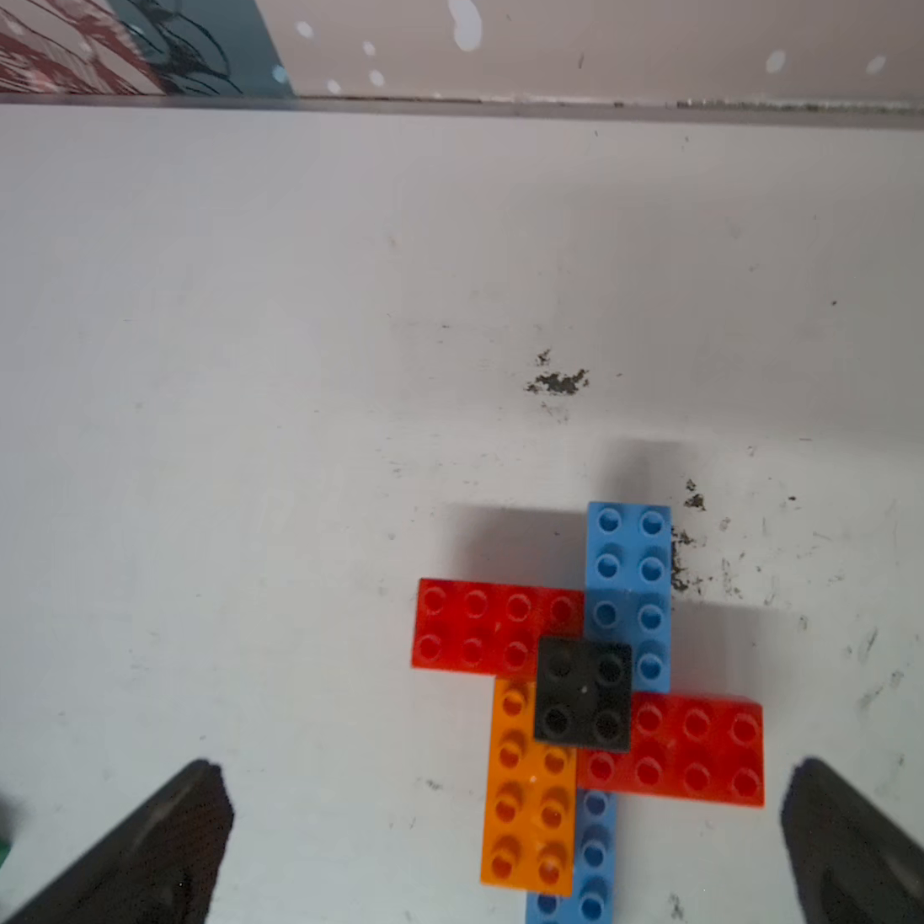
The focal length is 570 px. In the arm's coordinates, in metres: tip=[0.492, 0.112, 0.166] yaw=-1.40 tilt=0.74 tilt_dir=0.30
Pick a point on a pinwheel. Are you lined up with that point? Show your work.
Pinwheel: at (595, 760)
Where the gripper would land, going straight down: (540, 714)
Error right in the image ≈ 0.018 m
Error up in the image ≈ -0.015 m
Image right, in the arm's axes = (cos(yaw), sin(yaw)) = (cos(-1.40), sin(-1.40)) = (0.170, -0.985)
Image up, in the arm's axes = (-sin(yaw), cos(yaw)) = (0.985, 0.170)
Move = error right × image right + error up × image up = 0.018 × (0.170, -0.985) + (-0.015) × (0.985, 0.170) = (-0.012, -0.020) m
Goal = tip + move = (0.492, 0.112) + (-0.012, -0.020) = (0.480, 0.092) m
Distance to move = √((-0.012)² + (-0.020)²) = 0.023 m
Lined up (within 0.02 m)? 0.023 ≥ 0.02, so no
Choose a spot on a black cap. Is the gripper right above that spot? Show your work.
Black cap: at (584, 694)
Where the gripper would land, going straight down: (540, 714)
Error right in the image ≈ 0.014 m
Error up in the image ≈ 0.007 m
Image right, in the arm's axes = (cos(yaw), sin(yaw)) = (cos(-1.40), sin(-1.40)) = (0.170, -0.985)
Image up, in the arm's axes = (-sin(yaw), cos(yaw)) = (0.985, 0.170)
Move = error right × image right + error up × image up = 0.014 × (0.170, -0.985) + 0.007 × (0.985, 0.170) = (0.009, -0.013) m
Goal = tip + move = (0.492, 0.112) + (0.009, -0.013) = (0.501, 0.099) m
Distance to move = √(0.009² + (-0.013)²) = 0.016 m
Lined up (within 0.02 m)? 0.016 < 0.02, so yes
